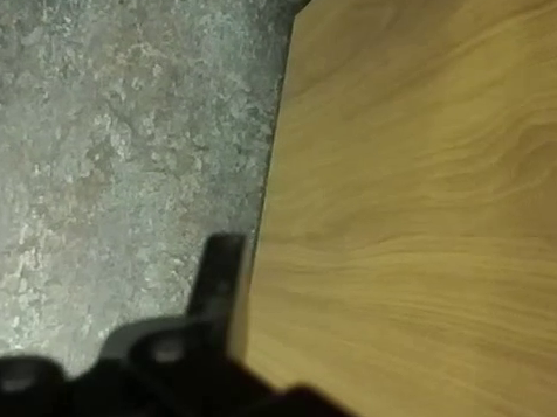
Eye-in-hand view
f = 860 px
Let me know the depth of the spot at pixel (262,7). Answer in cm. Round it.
93

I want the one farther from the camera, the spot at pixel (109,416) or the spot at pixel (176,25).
spot at pixel (176,25)

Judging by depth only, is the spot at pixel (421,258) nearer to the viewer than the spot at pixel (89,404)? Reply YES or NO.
NO

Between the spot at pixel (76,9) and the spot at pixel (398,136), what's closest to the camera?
spot at pixel (398,136)

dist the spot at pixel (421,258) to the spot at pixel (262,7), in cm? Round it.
55

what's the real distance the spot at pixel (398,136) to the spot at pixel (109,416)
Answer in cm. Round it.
41

